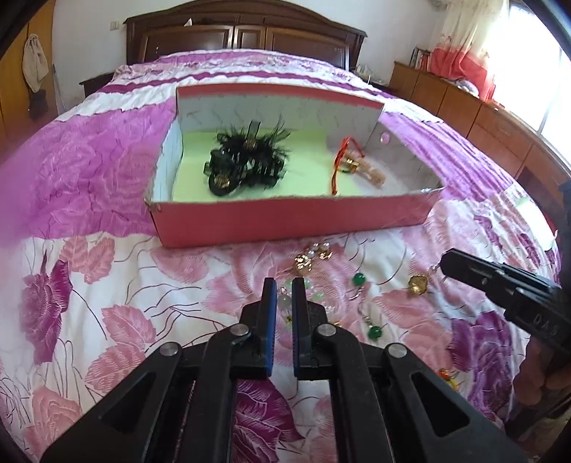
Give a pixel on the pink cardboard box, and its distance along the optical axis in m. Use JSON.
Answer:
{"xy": [286, 224], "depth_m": 0.167}

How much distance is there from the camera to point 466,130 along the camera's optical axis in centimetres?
118.7

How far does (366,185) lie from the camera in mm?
256

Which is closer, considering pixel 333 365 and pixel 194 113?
pixel 333 365

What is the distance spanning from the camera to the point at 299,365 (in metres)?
0.07

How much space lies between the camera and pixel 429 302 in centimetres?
15.6

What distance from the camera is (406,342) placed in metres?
0.13

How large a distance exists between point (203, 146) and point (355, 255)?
0.703 ft

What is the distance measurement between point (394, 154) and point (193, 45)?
1795 millimetres

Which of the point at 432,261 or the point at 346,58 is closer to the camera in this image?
the point at 432,261

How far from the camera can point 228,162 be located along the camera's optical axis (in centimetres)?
19.2

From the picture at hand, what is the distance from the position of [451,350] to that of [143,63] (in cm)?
166.5

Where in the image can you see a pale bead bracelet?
(285, 302)

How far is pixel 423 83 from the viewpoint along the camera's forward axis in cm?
145.8

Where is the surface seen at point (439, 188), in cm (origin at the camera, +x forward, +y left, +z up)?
(20.3, -16.7, 4.7)

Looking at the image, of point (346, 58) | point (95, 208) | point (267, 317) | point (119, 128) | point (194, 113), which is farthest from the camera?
point (346, 58)

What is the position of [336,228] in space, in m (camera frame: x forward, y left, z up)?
(0.188, -0.043, 0.002)

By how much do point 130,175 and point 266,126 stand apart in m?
0.18

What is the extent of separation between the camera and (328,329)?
0.08 metres
